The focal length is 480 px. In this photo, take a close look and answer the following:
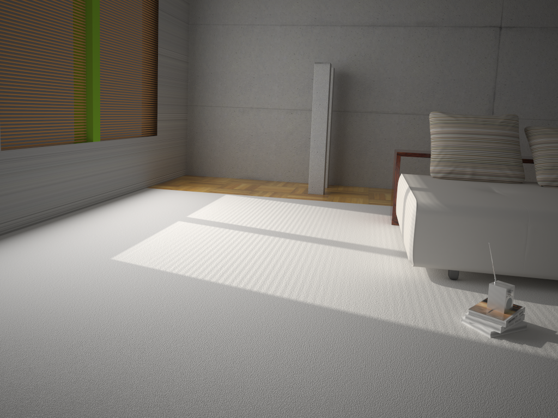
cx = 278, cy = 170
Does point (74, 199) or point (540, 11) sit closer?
point (74, 199)

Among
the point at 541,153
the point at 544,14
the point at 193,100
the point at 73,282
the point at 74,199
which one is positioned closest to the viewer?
the point at 73,282

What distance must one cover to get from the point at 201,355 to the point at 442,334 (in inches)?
46.0

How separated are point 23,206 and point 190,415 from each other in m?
3.01

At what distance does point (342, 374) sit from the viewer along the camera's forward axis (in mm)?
1969

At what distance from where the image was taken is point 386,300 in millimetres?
2778

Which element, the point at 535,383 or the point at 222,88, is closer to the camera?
the point at 535,383

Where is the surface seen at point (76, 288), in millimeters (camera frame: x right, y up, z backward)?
(-1162, -678, -2757)

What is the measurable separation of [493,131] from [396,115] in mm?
2646

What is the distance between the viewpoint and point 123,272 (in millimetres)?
3050

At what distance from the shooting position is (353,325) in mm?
2426

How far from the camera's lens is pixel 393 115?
6.90 meters

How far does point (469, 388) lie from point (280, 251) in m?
1.92

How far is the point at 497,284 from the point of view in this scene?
2.46 metres

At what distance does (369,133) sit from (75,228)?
4.33m

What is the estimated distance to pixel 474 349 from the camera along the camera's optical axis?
2231 millimetres

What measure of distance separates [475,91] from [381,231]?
3.31 metres

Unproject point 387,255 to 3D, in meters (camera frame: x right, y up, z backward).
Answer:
(0.82, -0.65, -3.67)

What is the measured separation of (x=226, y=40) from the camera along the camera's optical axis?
23.7ft

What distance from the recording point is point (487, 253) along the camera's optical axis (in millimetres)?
3024

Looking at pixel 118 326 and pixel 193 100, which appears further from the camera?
pixel 193 100

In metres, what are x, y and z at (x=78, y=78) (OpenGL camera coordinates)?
(-1.98, 0.92, -4.77)

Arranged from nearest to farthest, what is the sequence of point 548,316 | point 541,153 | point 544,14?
point 548,316 < point 541,153 < point 544,14
